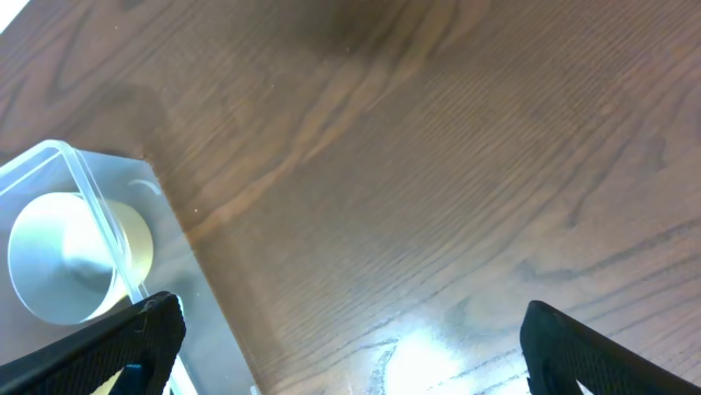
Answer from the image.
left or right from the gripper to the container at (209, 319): left
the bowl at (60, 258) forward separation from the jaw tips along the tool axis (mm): 228
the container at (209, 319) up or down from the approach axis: down
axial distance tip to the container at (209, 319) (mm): 203
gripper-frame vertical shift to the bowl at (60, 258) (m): down 0.137
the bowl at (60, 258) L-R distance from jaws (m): left 0.296
